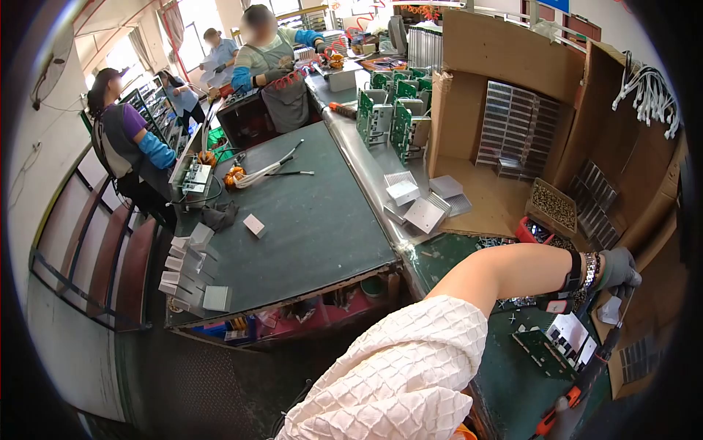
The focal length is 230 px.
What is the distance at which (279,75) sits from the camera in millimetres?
1130

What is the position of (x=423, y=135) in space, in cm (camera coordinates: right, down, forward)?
(23.8, -25.2, 68.7)

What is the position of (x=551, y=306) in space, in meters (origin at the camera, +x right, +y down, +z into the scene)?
(0.305, 0.145, 0.217)

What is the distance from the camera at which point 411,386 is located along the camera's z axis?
0.12 metres

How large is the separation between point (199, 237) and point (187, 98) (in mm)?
2476

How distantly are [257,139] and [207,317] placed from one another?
76.11 inches

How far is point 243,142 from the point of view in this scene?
6.658 ft

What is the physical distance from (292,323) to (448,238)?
0.69 metres

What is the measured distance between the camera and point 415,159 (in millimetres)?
772

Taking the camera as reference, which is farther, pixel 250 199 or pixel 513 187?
pixel 250 199

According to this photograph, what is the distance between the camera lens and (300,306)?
86.1 centimetres

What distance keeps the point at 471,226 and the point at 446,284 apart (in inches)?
14.15

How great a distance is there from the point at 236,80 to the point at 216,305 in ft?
4.08

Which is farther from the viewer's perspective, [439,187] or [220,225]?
[220,225]

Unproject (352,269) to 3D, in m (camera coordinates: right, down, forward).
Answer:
(0.003, 0.139, 0.536)

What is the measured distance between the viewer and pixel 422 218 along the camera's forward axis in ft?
1.76

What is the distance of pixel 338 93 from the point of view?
1225mm

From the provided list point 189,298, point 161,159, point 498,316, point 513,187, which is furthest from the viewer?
point 161,159

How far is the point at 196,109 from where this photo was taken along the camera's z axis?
2179 millimetres

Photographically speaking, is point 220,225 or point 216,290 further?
point 220,225

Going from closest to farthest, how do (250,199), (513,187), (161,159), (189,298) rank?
(189,298), (513,187), (250,199), (161,159)

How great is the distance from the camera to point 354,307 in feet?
2.65

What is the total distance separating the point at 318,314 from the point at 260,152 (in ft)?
2.39
